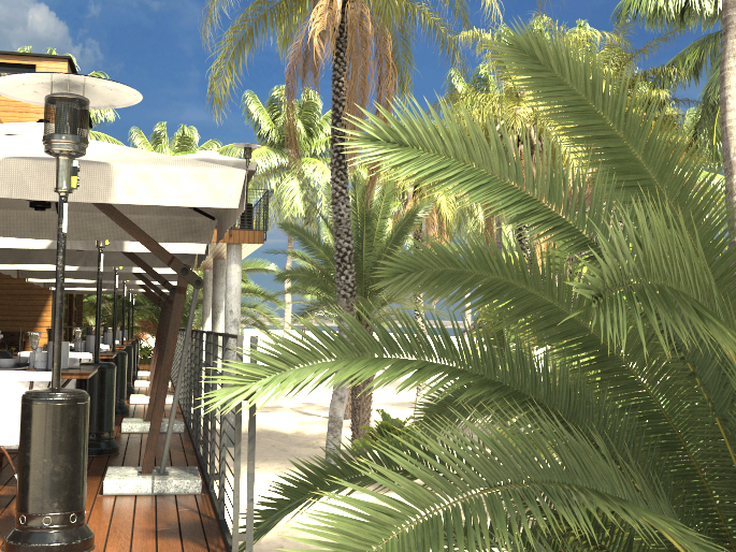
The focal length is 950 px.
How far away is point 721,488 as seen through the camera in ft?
13.7

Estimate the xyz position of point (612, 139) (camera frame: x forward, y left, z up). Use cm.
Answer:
(455, -117, 65)

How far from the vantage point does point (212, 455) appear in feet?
19.1

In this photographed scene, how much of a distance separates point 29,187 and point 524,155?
8.57 feet

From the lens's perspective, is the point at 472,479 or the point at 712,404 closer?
the point at 472,479

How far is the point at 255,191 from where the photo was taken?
51312 mm

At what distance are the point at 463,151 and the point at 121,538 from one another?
251cm

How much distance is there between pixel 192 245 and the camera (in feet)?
27.4

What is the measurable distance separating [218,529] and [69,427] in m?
1.01

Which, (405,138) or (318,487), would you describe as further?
(318,487)

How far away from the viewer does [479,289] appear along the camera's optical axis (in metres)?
5.18

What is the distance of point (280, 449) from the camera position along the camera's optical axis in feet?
73.0

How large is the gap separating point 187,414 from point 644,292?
823cm

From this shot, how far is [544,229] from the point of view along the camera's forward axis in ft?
12.1

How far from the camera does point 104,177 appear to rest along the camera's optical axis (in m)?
4.95

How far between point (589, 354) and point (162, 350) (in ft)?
18.6

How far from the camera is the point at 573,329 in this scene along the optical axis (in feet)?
15.8

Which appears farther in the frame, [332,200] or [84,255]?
[332,200]

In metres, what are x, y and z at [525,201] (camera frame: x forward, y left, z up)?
(3.77, -0.62, 0.30)

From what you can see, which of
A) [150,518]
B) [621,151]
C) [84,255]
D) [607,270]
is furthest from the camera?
[84,255]

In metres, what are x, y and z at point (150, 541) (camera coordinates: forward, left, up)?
(4.56, 1.04, -1.27)

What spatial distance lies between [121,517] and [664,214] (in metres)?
3.20

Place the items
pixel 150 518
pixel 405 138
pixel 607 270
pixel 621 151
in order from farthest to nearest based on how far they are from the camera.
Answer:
pixel 150 518, pixel 621 151, pixel 405 138, pixel 607 270
